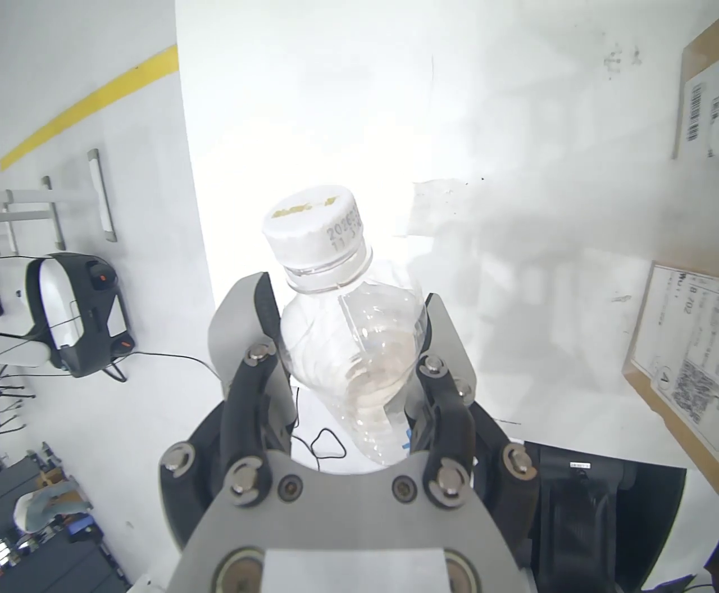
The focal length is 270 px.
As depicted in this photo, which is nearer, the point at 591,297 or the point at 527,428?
the point at 591,297

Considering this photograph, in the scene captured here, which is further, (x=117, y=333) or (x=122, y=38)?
(x=117, y=333)

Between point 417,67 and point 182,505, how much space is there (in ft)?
0.94

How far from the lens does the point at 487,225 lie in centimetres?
21.5

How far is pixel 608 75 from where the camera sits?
15.8 cm

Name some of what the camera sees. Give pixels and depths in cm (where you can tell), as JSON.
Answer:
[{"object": "clear plastic bottle", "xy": [349, 347]}, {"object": "white table", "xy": [349, 112], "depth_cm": 23.1}]

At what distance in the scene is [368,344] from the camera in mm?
105

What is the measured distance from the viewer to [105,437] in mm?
2252

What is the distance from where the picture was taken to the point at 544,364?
227 mm

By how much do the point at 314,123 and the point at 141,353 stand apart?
191.3cm

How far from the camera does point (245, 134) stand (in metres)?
0.28

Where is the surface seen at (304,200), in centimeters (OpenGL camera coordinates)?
(-1.7, 3.7, -10.1)

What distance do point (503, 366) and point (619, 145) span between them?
0.19 meters

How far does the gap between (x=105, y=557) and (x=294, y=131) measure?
5661 mm

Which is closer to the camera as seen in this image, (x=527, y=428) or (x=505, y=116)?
(x=505, y=116)

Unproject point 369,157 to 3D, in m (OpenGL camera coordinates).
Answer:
(0.017, 0.125, -0.235)

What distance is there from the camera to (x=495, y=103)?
0.19 metres

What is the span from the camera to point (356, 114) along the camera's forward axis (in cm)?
22.9
